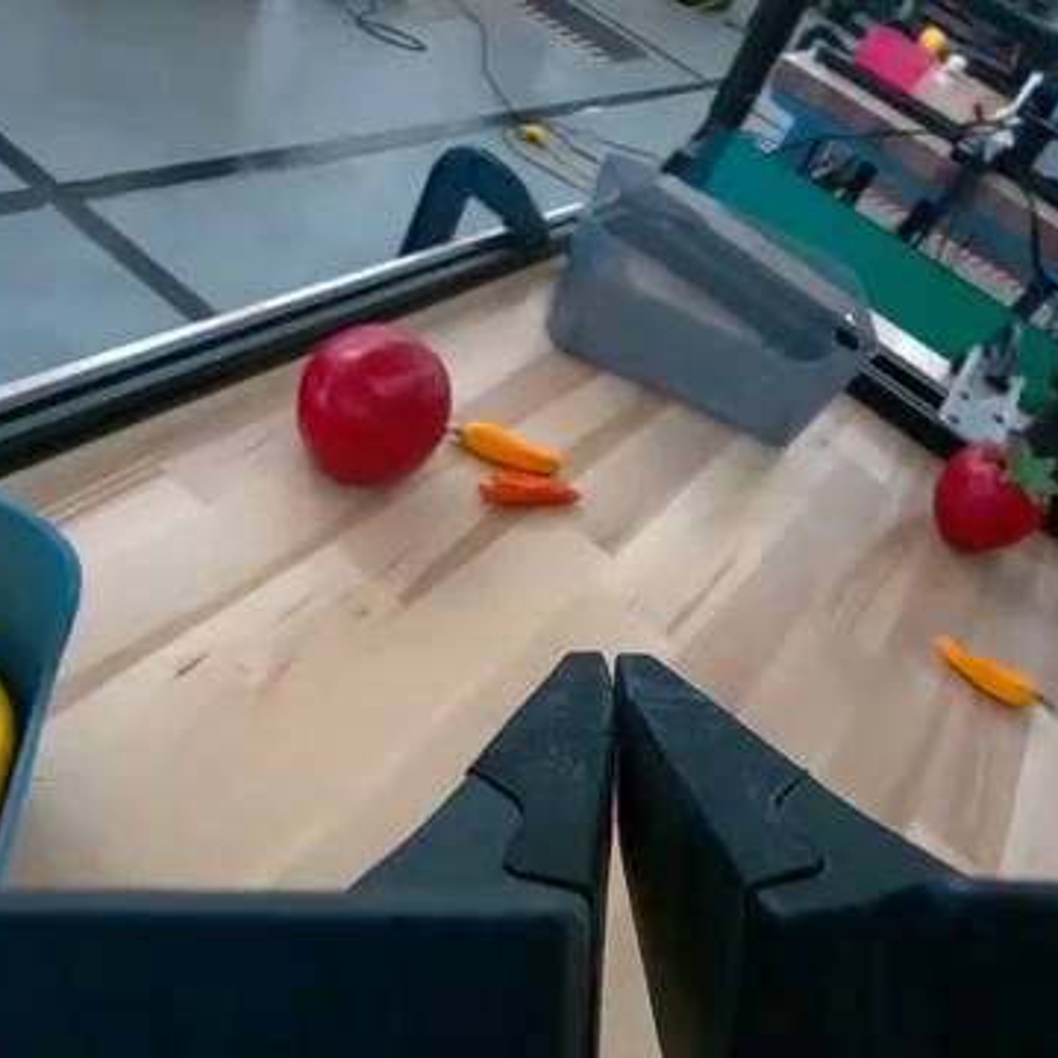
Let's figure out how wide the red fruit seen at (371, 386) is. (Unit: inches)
2.5

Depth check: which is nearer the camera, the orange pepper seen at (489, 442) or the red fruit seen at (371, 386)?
red fruit

